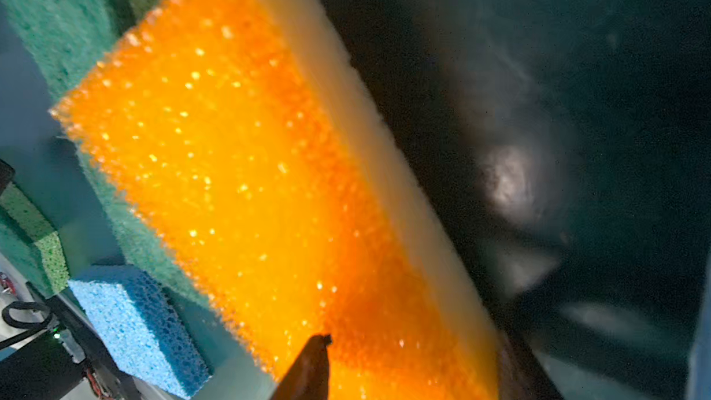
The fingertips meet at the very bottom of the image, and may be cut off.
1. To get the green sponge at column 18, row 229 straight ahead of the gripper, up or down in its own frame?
down
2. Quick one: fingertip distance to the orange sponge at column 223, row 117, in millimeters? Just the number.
69
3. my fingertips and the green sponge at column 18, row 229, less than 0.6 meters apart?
yes
